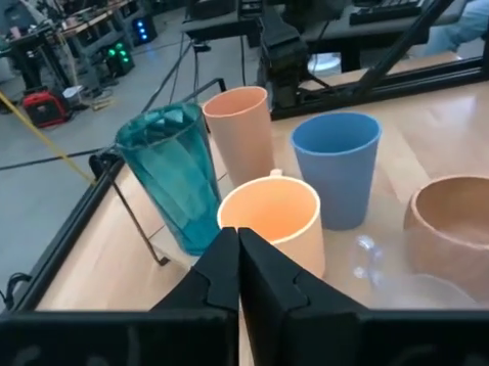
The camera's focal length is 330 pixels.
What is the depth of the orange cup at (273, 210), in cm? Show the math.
Actual span ~ 8.7 cm
Edges: (234, 190), (322, 235)
Apparent span = sqrt((322 - 234)**2 + (235 - 190)**2) = 99 px
Depth = focal length * actual span / apparent span = 330 * 8.7 / 99 = 29.0 cm
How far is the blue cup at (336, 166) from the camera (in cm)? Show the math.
Actual span ~ 12.0 cm
Edges: (336, 113), (336, 229)
Apparent span = 229 - 113 = 116 px
Depth = focal length * actual span / apparent span = 330 * 12.0 / 116 = 34.1 cm
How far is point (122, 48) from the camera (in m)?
4.962
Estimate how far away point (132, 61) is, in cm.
503.9
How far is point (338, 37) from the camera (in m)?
0.832
